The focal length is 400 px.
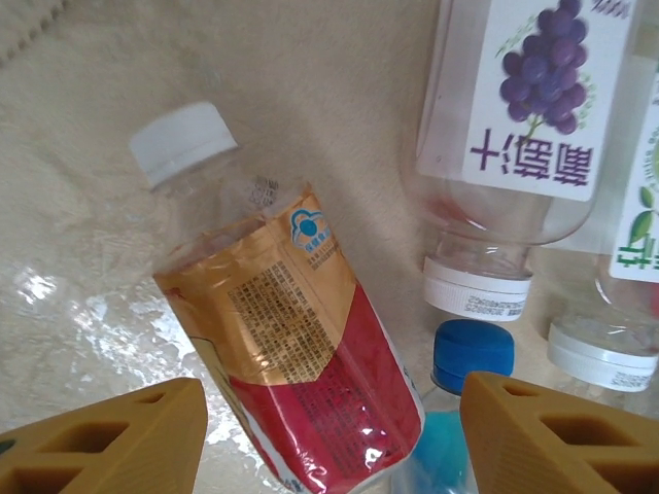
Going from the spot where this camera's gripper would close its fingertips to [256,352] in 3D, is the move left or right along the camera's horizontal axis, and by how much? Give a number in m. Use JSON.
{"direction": "left", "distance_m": 0.020}

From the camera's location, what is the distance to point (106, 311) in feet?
0.526

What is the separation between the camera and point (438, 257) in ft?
0.515

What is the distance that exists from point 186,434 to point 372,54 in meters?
0.149

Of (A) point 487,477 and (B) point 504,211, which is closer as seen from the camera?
(A) point 487,477

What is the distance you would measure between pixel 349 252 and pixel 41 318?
126 mm

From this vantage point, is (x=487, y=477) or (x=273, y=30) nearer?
(x=487, y=477)

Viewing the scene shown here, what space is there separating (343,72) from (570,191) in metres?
0.096

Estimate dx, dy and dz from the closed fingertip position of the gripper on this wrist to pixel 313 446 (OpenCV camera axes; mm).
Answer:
(-4, 27, 27)

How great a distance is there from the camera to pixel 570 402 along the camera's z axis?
0.239ft

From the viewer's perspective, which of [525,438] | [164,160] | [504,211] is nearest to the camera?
[525,438]

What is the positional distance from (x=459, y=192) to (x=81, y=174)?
0.453 ft

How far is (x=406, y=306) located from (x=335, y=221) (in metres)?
0.052

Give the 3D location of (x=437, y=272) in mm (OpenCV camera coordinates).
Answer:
(43, 11, 153)

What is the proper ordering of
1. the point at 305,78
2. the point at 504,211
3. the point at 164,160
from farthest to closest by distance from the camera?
1. the point at 305,78
2. the point at 504,211
3. the point at 164,160

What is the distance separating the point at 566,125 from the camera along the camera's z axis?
0.448 ft

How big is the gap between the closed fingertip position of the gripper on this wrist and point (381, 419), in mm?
41

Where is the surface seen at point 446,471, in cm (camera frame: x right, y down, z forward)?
(5.4, 10.1, 17.7)

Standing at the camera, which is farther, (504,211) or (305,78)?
(305,78)

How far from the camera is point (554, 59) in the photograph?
0.132 meters

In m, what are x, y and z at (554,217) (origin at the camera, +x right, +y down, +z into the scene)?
(0.081, -0.009, 0.142)

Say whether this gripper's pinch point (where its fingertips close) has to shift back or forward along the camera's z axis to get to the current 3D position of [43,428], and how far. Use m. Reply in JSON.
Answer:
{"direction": "back", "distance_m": 0.025}

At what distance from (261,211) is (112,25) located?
0.094m

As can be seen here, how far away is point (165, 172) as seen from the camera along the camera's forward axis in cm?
11.6

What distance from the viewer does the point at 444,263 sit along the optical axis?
15.1 centimetres

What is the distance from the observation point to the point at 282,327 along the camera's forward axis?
0.376 ft

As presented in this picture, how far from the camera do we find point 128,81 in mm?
147
